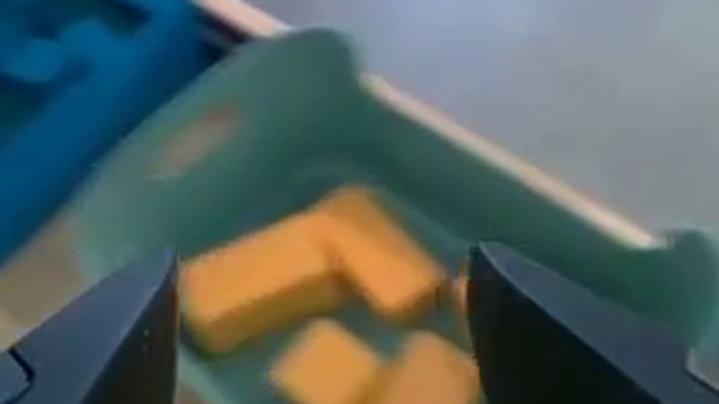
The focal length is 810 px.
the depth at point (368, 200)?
Point (368, 200) sits about 36.9 cm away.

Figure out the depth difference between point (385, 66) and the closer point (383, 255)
About 124.5 cm further away.

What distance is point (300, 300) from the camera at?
Roughly 33.9 cm from the viewpoint.

